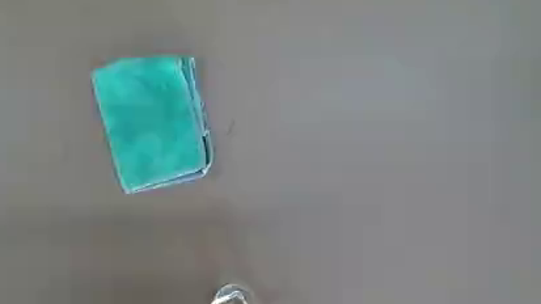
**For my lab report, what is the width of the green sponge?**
4.5 inches

